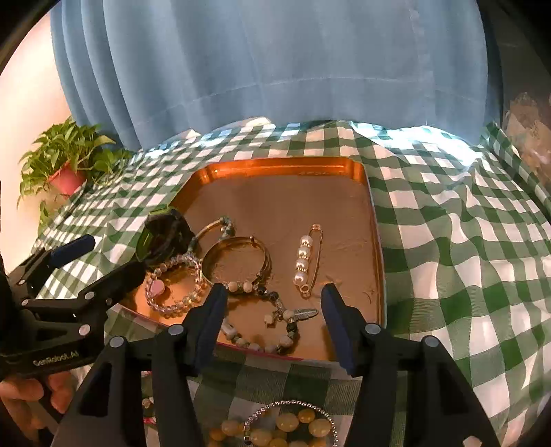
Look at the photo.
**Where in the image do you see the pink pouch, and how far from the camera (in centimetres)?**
No pink pouch in view

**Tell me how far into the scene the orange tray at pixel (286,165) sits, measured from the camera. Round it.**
29 centimetres

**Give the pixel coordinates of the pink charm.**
(157,287)

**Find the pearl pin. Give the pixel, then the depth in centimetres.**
(305,256), 17 centimetres

